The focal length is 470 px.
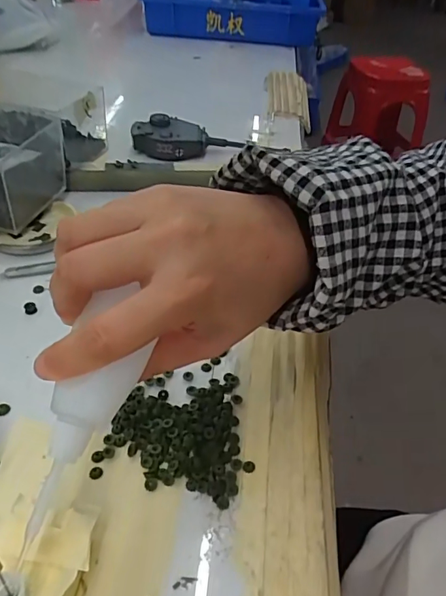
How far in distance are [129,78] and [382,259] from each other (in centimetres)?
99.1

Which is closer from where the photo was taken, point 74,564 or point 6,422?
point 74,564

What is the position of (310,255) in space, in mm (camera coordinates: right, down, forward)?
(44, -21, 235)

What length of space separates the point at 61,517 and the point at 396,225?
224 mm

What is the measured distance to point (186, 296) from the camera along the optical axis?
0.633ft

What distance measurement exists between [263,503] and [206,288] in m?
0.139

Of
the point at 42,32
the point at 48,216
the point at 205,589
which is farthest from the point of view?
the point at 42,32

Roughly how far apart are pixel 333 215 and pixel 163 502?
0.177 m

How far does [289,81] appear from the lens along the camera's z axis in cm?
77.1

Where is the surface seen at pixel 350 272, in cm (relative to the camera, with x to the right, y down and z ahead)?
(6.2, -1.2, 22.9)

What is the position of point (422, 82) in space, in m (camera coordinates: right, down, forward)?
(0.824, -0.888, 1.934)

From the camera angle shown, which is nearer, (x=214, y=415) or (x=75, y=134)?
(x=214, y=415)

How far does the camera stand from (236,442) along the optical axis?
0.945 ft

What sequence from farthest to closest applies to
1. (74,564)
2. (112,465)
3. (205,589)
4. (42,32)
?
(42,32)
(112,465)
(205,589)
(74,564)

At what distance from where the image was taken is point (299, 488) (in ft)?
0.882

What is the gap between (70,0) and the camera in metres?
1.176

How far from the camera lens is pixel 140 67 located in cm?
105.7

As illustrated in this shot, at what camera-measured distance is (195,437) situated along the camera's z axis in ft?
0.928

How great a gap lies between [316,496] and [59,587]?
5.48 inches

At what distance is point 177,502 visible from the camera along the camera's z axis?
0.854ft

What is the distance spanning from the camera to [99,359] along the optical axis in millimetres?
195
